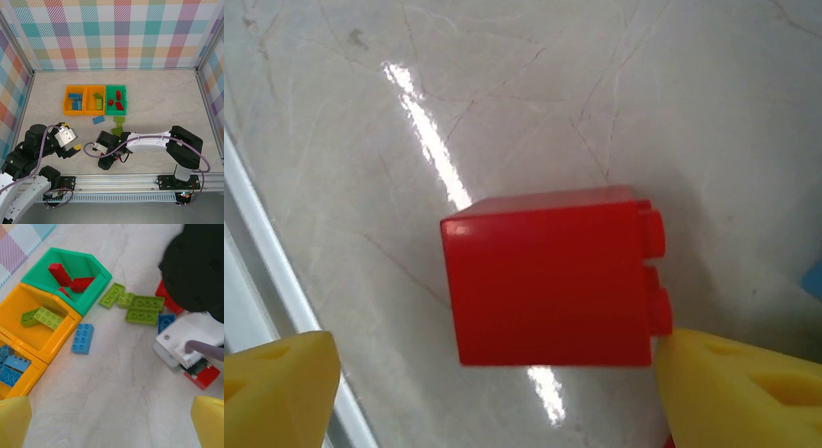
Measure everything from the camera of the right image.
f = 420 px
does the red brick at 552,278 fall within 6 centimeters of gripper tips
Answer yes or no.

yes

